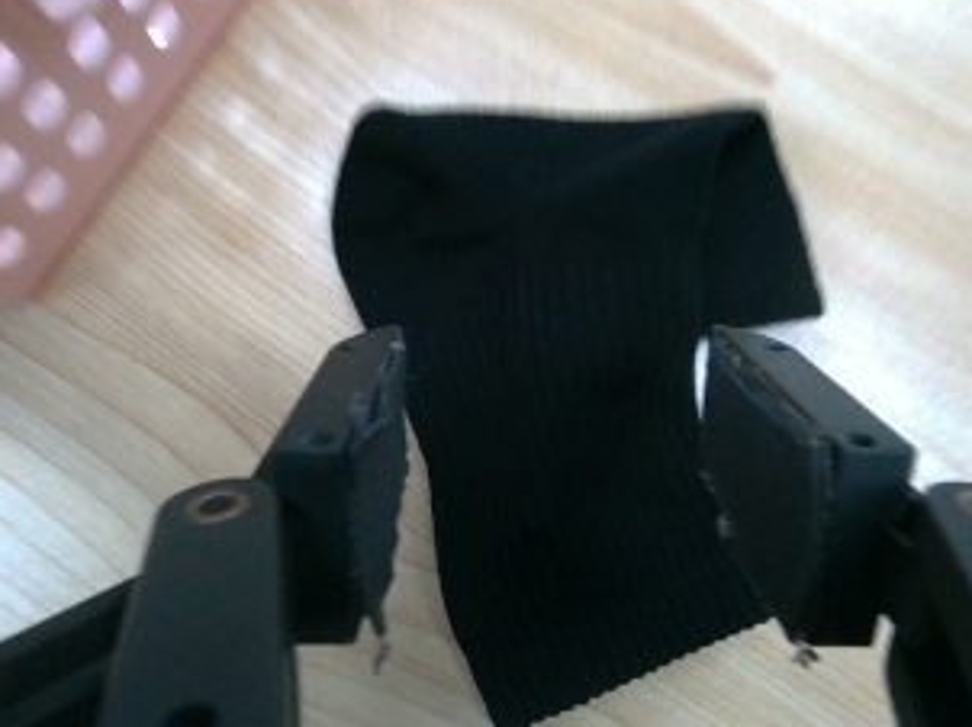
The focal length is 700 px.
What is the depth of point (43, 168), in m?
0.147
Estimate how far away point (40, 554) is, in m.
0.168
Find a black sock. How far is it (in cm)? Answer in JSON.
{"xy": [571, 419], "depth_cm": 17.0}
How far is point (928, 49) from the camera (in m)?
0.183
